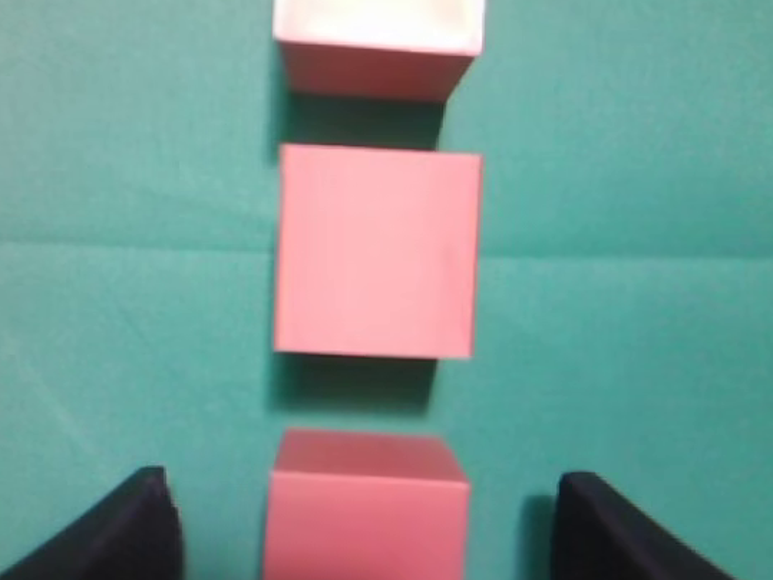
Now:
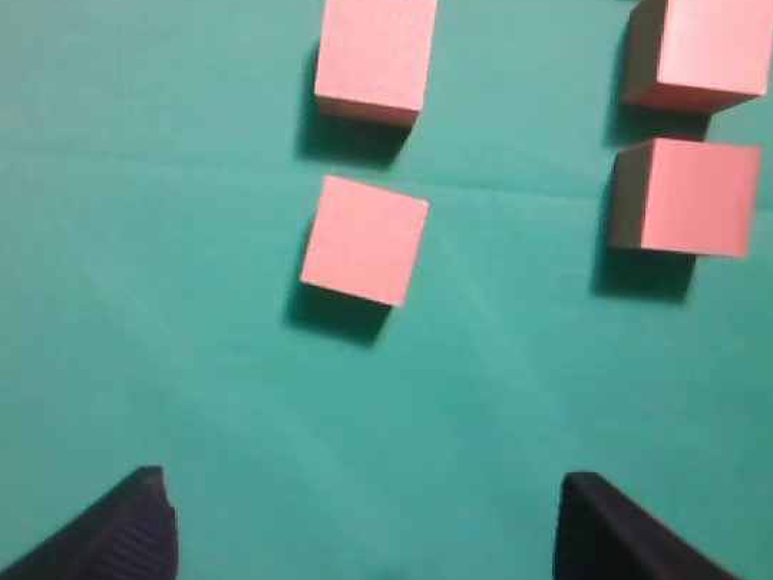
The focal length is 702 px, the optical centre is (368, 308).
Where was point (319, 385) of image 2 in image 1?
out of view
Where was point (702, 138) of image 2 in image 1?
[432, 145]
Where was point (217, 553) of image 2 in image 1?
out of view
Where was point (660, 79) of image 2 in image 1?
[288, 36]
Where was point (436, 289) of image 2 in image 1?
[2, 415]
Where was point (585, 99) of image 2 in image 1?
[234, 85]
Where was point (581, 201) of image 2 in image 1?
[241, 256]
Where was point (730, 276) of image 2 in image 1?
[497, 367]
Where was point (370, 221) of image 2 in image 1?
out of view
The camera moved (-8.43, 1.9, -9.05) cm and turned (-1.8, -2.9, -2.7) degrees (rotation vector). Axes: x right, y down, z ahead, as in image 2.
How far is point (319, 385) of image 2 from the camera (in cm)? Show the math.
In image 1: out of view, so can't triangulate
Depth by eye ≈ 23.0 cm
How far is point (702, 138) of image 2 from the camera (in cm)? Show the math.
In image 1: (432, 145)
Lens distortion: small
Corrected for the turn = (432, 145) rotated by (1.8, 2.9, 2.7) degrees = (477, 125)
Parallax in x = 477 - 702 = -225 px
Pixels from centre = 477 - 368 = 109 px
Depth = (focal length * move right - pixels from centre * move ahead) / parallax = (702 * (-8.43) - 109 * (-9.05)) / (-225) = (-5917.86 - (-986.45)) / (-225) = -4931.41 / (-225) = 21.9 cm
